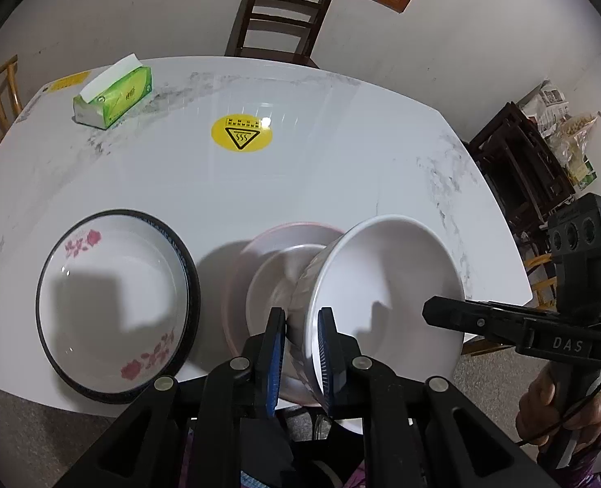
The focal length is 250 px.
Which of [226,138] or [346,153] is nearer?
[226,138]

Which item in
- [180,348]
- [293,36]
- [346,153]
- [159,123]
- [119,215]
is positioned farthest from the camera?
[293,36]

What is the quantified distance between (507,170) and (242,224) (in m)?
2.396

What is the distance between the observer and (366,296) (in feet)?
0.521

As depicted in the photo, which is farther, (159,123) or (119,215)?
(159,123)

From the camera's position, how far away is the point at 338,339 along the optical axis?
9.0cm

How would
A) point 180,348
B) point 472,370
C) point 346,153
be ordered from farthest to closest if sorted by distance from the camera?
point 472,370 > point 346,153 > point 180,348

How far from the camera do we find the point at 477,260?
0.414m

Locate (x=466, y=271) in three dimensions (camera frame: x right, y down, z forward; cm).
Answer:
(30.4, 4.8, 38.7)

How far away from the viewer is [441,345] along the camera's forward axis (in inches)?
5.93

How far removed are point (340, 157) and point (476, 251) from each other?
335mm

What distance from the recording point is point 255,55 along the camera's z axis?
84.5 cm

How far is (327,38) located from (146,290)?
1.262 meters

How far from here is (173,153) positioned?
31.2 cm

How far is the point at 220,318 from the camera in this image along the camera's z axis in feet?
0.785

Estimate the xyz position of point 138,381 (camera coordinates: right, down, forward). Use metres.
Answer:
(-0.136, 0.113, 0.154)

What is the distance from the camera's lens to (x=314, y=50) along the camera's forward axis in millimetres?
950

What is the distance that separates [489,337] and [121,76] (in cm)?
56.3

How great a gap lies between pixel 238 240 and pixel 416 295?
0.662 feet

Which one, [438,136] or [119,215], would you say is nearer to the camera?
[119,215]

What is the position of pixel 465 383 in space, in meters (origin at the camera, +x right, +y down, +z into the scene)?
(0.832, 0.697, 0.920)

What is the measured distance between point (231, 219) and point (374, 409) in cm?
27.0

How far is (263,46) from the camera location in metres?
0.878
